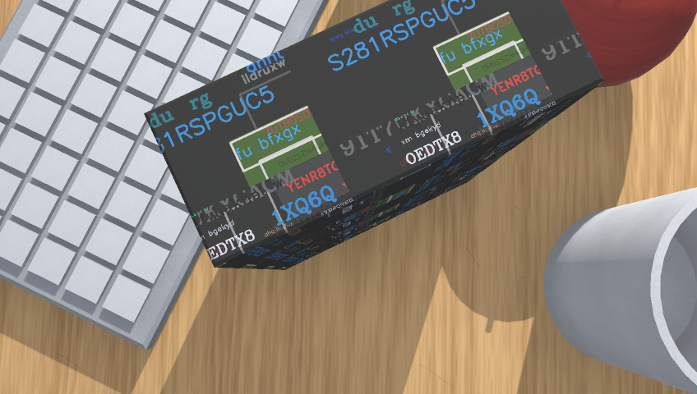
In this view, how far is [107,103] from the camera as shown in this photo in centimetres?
30.7

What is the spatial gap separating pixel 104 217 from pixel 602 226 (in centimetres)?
21.7

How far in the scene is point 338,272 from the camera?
0.316 meters

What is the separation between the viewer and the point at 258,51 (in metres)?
0.310

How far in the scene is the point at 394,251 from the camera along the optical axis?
317mm

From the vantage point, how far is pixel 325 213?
146 mm

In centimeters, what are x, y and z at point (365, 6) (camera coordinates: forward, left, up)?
(33.1, -0.8, 9.5)

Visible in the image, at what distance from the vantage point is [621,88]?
0.326 m

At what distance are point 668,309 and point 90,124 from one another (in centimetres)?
28.2

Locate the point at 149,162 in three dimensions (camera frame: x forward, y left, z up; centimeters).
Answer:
(30.4, 9.1, 1.6)

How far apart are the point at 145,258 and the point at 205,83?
8.5 cm

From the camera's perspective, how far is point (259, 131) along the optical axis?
148mm

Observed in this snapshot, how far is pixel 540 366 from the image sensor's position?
311 mm

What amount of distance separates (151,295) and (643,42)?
235mm

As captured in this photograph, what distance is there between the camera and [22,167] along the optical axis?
30.4 centimetres

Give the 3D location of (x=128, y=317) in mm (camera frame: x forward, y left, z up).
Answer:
(296, 98, -54)

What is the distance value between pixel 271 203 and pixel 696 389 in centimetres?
15.1

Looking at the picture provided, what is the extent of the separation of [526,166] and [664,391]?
4.85 inches
